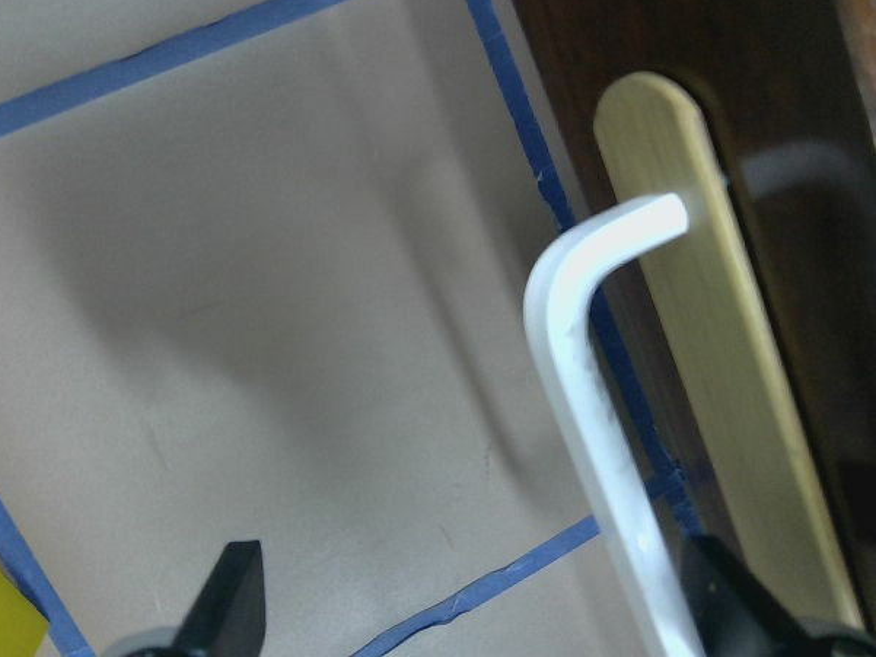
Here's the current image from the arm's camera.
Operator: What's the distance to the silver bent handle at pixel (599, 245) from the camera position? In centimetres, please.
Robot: 13.4
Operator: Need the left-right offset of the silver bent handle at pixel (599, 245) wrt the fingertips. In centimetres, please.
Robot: 2.5 to the right
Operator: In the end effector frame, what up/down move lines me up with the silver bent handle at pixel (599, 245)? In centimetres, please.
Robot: 7.3 up
